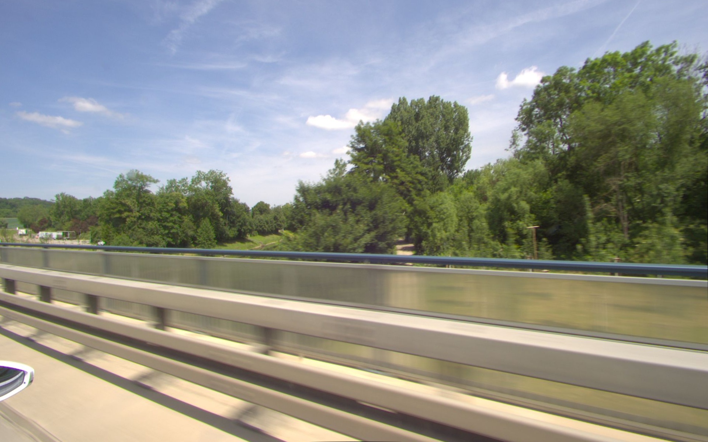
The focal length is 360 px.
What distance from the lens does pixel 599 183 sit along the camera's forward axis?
3871cm

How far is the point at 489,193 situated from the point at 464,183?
14.5 feet

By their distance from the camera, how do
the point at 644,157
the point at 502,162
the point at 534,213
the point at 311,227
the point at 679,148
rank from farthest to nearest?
1. the point at 502,162
2. the point at 534,213
3. the point at 644,157
4. the point at 679,148
5. the point at 311,227

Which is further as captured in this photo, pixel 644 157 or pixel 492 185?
pixel 492 185

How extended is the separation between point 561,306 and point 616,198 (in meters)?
21.2

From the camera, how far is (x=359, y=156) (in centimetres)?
4003

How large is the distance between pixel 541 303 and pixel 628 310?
15.2 ft

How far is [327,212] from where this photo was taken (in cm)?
2343

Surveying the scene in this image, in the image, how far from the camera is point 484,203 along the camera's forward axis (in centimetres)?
4960

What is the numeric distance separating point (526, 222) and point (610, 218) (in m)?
7.23

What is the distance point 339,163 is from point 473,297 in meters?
22.0

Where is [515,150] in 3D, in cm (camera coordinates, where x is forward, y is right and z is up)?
(5770, 2562, 1184)

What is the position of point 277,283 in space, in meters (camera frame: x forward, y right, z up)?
(3.71, -0.79, -0.55)

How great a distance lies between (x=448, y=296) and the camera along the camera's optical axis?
29.1 meters

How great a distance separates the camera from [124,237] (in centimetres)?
7377

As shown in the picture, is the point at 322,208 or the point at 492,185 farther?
the point at 492,185

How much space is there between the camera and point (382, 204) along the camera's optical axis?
90.9ft

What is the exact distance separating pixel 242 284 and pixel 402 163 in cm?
4084

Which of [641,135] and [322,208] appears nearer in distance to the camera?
[322,208]

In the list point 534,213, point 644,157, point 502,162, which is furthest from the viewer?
point 502,162

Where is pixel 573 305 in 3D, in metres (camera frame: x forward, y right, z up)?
(23.10, 13.97, -4.75)

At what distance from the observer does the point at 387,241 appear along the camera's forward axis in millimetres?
26523

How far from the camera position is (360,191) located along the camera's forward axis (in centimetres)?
2731
